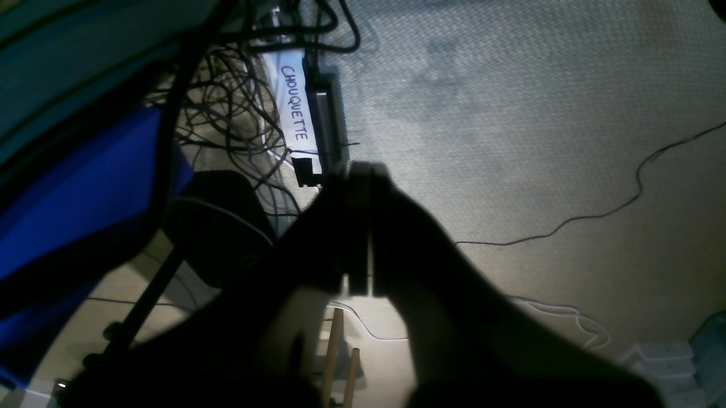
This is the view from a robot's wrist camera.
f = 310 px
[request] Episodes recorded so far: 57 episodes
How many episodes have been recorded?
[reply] 57 episodes have been recorded so far.
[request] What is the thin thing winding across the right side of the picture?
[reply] It is a thin dark cord or thread lying on the grey surface.
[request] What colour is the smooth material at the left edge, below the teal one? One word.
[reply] Blue.
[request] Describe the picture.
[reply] A blurry dark gripper reaches over a grey surface with a labelled strip, tangled dark cords, loose threads, and blue and teal material on the left.
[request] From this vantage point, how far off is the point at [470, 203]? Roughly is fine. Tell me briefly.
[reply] I'd say 0.75 m.
